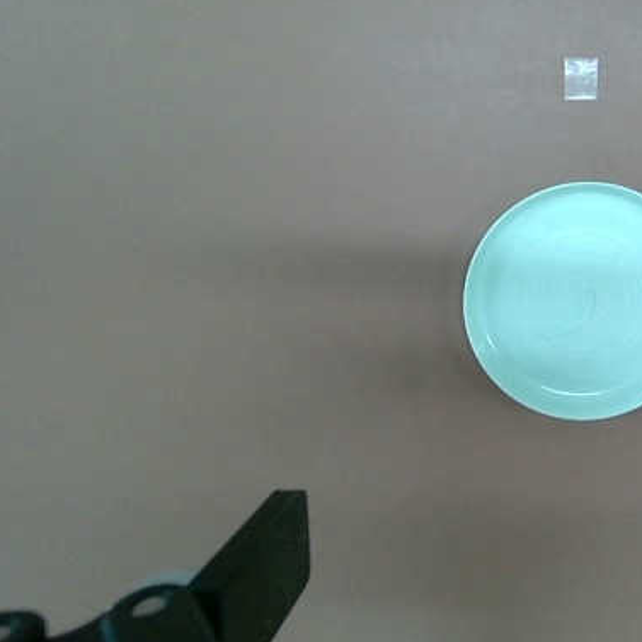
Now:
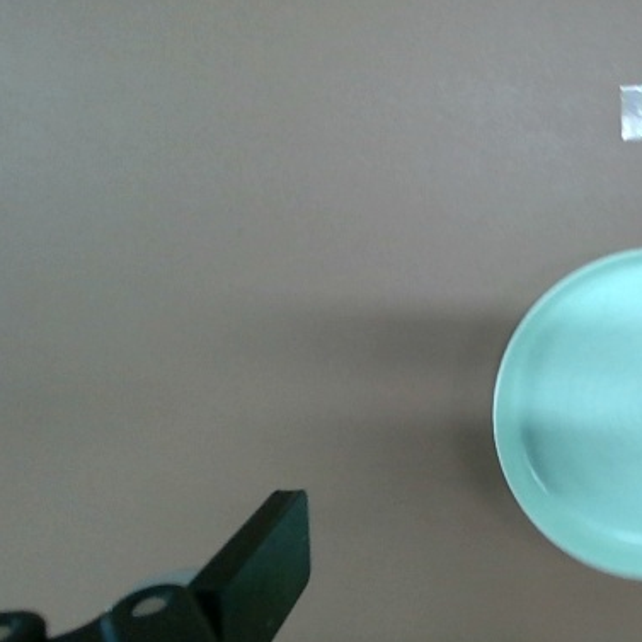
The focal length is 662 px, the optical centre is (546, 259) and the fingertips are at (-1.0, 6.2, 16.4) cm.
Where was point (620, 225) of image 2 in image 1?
[561, 164]
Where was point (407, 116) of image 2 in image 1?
[400, 74]
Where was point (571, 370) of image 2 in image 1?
[521, 273]
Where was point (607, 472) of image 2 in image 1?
[548, 348]
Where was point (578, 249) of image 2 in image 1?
[529, 181]
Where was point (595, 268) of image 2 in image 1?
[541, 195]
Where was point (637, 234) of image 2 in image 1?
[574, 170]
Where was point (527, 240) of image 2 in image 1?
[490, 174]
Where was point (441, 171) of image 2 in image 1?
[426, 118]
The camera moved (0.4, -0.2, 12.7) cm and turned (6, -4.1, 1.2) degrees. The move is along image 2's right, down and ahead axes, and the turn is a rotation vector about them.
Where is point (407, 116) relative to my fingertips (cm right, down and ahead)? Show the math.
Match in image 1: (400, 74)
Lens distortion: small
Without the rotation = (400, 74) rotated by (-6, 4.1, -1.2) degrees = (449, 151)
Shift in x = 449 - 407 = 42 px
Pixels from centre = 449 - 546 = -97 px
Depth = (focal length * move right - pixels from centre * move ahead) / shift = (662 * 0.4 - (-97) * 12.7) / 42 = (264.8 - (-1231.9)) / 42 = 1496.7 / 42 = 35.6 cm
Right of the camera = (x - centre x) * depth / focal length = (407 - 546) * 35.6 / 662 = -7.5 cm
Down from the camera = (y - centre y) * depth / focal length = (116 - 259) * 35.6 / 662 = -7.7 cm
Offset = (right, down, depth) - fingertips = (-7.5, -7.7, 35.6) - (-1.0, 6.2, 16.4) = (-6.5, -13.9, 19.2) cm
Between the fingers? no
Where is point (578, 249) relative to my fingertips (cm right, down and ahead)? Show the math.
Match in image 1: (529, 181)
Lens distortion: small
Without the rotation = (529, 181) rotated by (-6, 4.1, -1.2) degrees = (575, 251)
Shift in x = 575 - 578 = -3 px, too small to triangulate
Estimated depth ~ 36.9 cm
Right of the camera = (x - centre x) * depth / focal length = (578 - 546) * 36.9 / 662 = 1.8 cm
Down from the camera = (y - centre y) * depth / focal length = (249 - 259) * 36.9 / 662 = -0.6 cm
Offset = (right, down, depth) - fingertips = (1.8, -0.6, 36.9) - (-1.0, 6.2, 16.4) = (2.8, -6.8, 20.5) cm
Between the fingers? no
